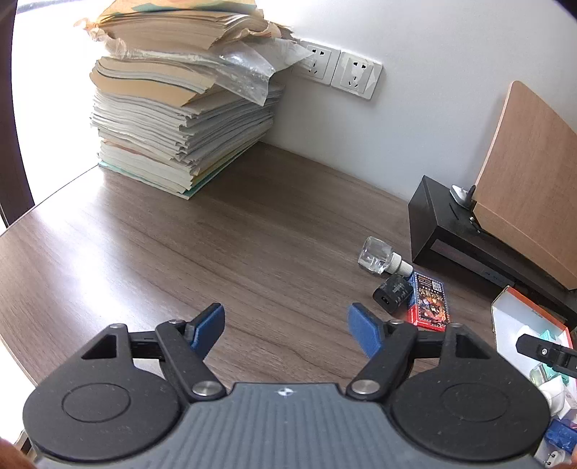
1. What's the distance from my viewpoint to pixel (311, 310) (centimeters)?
27.5 cm.
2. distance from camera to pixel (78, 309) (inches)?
7.8 in.
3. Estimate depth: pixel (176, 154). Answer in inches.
11.9 in.
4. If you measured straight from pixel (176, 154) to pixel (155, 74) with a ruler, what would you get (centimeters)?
10.8 cm.
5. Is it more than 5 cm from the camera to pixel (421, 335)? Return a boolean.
True
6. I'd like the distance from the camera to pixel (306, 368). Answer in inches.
8.9 in.
